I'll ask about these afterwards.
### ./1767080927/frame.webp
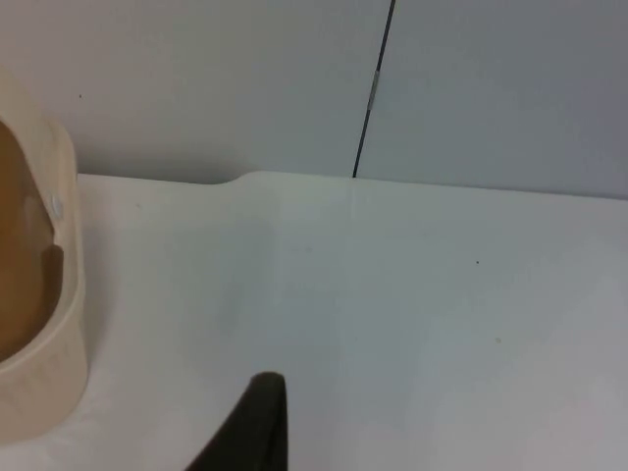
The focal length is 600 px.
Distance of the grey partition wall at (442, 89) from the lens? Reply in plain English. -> Somewhere near 591 mm.
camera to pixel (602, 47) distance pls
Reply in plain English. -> It's roughly 552 mm from the lens.
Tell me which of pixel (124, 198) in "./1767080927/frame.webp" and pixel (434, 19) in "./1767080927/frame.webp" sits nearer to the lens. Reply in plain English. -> Pixel (434, 19) in "./1767080927/frame.webp" is the nearer one.
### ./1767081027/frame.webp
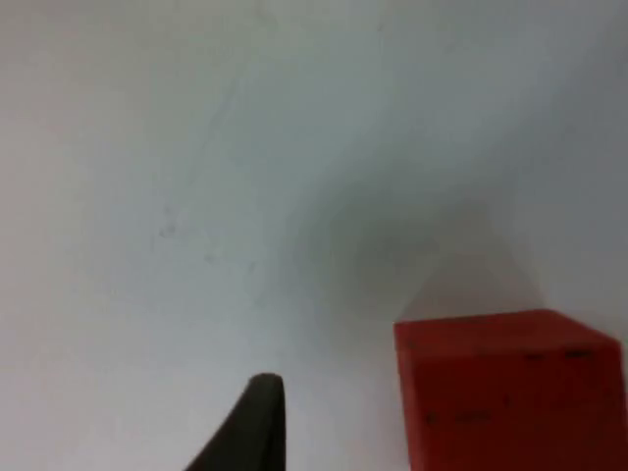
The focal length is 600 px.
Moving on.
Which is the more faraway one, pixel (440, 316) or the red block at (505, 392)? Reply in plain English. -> The farther one is pixel (440, 316).
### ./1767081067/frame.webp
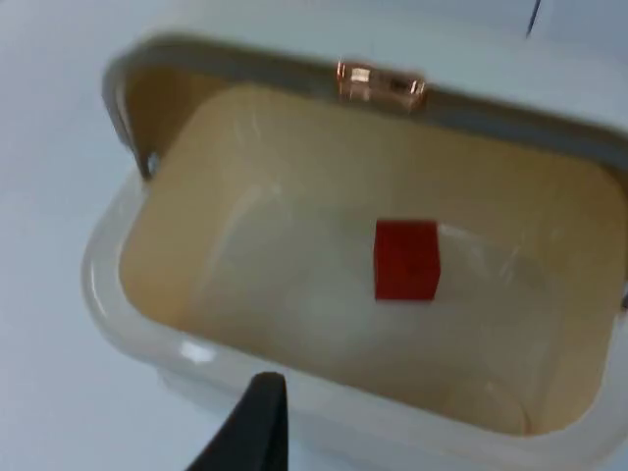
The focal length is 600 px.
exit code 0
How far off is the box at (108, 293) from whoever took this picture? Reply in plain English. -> Roughly 376 mm from the viewpoint.
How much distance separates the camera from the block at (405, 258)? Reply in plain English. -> About 469 mm from the camera.
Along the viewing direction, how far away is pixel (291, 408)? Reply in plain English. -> The depth is 327 mm.
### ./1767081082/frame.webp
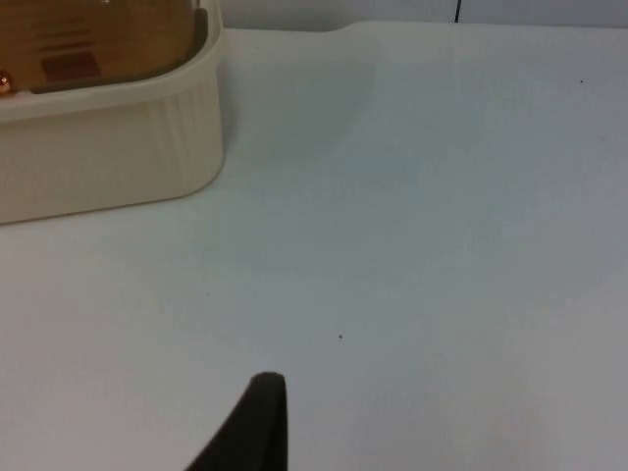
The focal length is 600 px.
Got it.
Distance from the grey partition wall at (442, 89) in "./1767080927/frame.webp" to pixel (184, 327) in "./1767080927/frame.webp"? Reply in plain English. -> Around 337 mm.
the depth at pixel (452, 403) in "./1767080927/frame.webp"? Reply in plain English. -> That's 526 mm.
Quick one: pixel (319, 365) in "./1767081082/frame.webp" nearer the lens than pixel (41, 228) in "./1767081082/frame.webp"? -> Yes.
